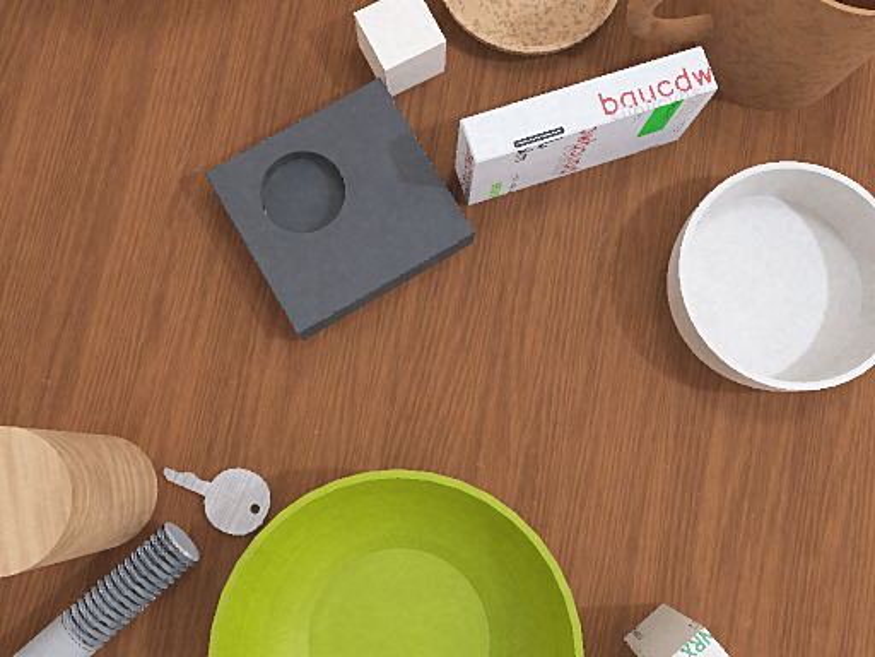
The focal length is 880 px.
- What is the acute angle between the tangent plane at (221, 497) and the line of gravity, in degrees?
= 90
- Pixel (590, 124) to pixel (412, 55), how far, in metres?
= 0.082
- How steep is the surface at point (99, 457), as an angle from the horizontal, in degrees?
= 90
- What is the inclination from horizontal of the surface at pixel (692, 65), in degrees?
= 0
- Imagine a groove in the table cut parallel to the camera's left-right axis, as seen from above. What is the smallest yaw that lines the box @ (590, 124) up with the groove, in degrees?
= 18
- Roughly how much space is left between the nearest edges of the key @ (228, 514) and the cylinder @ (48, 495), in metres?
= 0.004
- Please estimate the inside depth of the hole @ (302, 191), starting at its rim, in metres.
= 0.009
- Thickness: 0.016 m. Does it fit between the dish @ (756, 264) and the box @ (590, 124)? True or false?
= True
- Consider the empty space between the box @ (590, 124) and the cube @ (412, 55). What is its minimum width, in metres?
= 0.041
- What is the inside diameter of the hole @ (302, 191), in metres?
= 0.035
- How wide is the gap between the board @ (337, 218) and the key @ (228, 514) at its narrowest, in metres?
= 0.057
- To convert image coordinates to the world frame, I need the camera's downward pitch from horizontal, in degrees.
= 81
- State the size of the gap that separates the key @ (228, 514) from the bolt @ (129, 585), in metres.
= 0.010
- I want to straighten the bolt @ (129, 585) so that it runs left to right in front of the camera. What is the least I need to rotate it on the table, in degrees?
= 42
